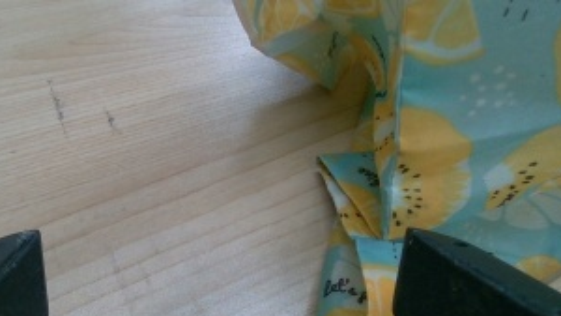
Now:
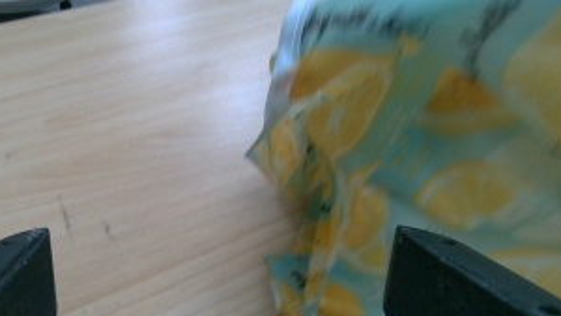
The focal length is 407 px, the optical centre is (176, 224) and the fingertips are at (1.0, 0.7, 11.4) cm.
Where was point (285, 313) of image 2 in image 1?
[356, 212]
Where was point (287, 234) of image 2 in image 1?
[342, 133]
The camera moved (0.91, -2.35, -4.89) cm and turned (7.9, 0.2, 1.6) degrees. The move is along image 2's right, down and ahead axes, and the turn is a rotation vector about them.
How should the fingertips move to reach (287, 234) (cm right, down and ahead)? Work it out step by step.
Same point in image 1: (342, 133)
Lens distortion: small
With the camera's turn undone = (342, 133) rotated by (-7.9, -0.2, -1.6) degrees = (335, 186)
Shift in x = 335 - 287 = 48 px
Pixels from centre = 335 - 176 = 159 px
Depth = (focal length * move right - pixels from centre * move ahead) / shift = (407 * 0.91 - 159 * (-4.89)) / 48 = (370.37 - (-777.51)) / 48 = 1147.88 / 48 = 23.9 cm
Right of the camera = (x - centre x) * depth / focal length = (287 - 176) * 23.9 / 407 = 6.5 cm
Down from the camera = (y - centre y) * depth / focal length = (234 - 224) * 23.9 / 407 = 0.6 cm
From the fingertips = (right, down, depth) - fingertips = (6.5, 0.6, 23.9) - (1.0, 0.7, 11.4) = (5.5, -0.1, 12.5) cm
If I closed now, would that point be between the fingertips? no
